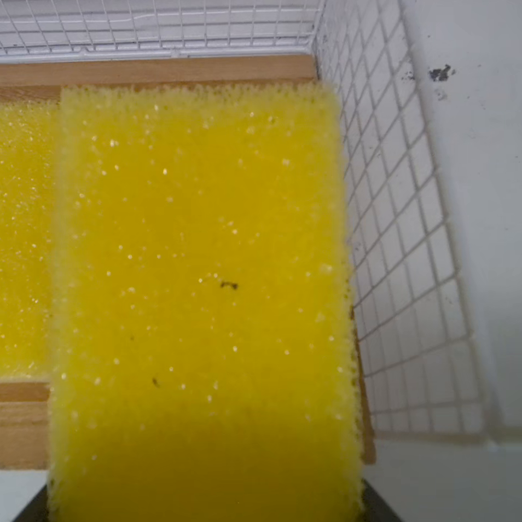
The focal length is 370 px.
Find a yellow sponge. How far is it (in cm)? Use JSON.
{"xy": [206, 473], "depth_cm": 7.5}
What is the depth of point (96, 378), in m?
0.079
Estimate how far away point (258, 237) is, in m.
0.081
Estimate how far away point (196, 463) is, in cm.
7.6
